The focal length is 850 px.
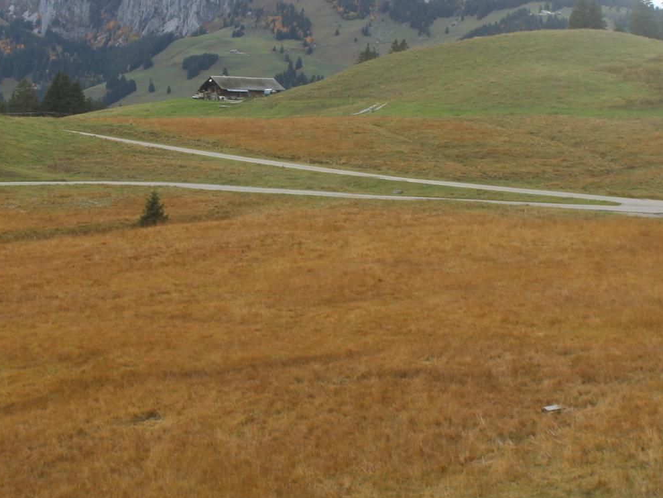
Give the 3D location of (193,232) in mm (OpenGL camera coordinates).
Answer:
(-7705, 908, -46831)

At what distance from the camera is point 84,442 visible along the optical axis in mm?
19242

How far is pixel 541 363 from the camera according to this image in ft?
77.8

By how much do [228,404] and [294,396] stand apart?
1.69 metres

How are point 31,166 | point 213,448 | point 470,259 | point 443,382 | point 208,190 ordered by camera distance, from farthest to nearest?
point 31,166
point 208,190
point 470,259
point 443,382
point 213,448

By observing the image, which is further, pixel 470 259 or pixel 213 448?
pixel 470 259

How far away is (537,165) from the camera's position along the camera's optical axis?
252 feet

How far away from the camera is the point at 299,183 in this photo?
219 ft

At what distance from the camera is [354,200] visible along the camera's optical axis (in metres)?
58.3

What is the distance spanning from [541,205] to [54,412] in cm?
4183

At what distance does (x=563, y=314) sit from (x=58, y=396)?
16345 millimetres

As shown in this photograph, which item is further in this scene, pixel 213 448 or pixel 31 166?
pixel 31 166

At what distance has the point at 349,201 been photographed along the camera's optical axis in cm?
5757

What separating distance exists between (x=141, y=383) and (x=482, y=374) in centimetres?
909

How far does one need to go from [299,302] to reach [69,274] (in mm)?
11805

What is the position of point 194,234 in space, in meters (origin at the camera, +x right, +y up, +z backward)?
(-7.52, 0.78, -46.17)

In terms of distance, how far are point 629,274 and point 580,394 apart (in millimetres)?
15458

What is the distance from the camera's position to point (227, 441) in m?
19.0

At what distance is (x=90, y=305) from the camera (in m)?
32.1

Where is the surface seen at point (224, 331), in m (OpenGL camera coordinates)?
(-3.59, -2.72, -28.28)

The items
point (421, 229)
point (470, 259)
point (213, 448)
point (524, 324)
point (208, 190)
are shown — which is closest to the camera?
point (213, 448)

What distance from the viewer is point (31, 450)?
62.1 ft

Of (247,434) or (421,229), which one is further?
(421,229)
